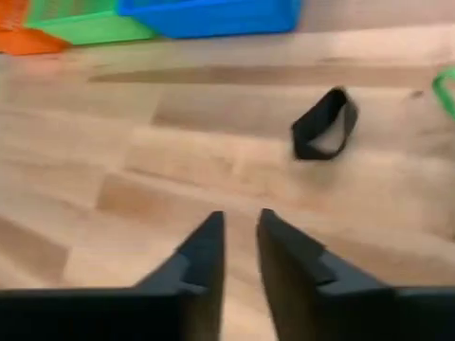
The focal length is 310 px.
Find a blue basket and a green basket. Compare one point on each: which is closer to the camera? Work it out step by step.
Blue basket: at (181, 18), depth ~ 24.4 cm
Green basket: at (83, 22), depth ~ 28.8 cm
Compare the depths: 24.4 < 28.8
Closer: blue basket
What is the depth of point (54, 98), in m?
0.38
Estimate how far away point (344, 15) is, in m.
0.23
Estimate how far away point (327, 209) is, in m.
0.20
